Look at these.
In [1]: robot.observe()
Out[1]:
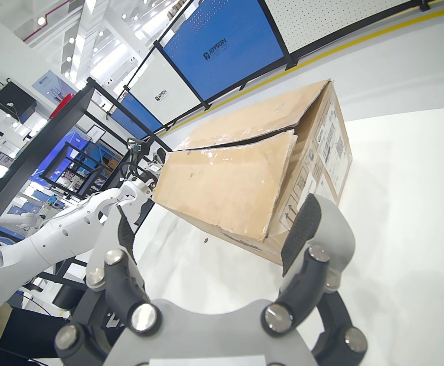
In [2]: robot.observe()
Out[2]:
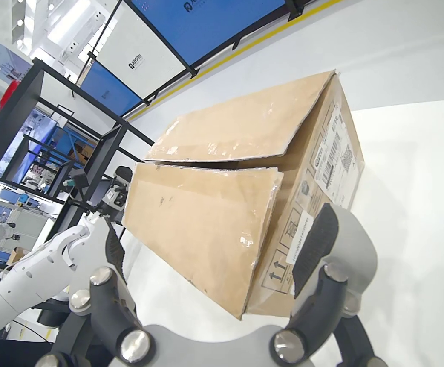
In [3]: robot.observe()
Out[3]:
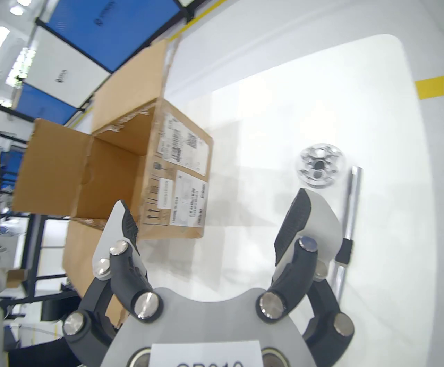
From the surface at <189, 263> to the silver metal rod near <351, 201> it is 33.3 centimetres.
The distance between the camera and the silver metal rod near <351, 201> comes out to 23.0 centimetres.
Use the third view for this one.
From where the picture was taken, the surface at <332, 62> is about 28.5 centimetres away.
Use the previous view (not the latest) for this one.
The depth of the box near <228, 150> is 22.7 centimetres.
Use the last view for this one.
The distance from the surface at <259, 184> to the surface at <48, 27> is 314.0 centimetres.
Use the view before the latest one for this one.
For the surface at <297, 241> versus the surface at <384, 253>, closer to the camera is the surface at <297, 241>.
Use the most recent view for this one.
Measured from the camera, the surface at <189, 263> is 38.4 centimetres away.
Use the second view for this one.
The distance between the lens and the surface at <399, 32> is 113.1 centimetres.
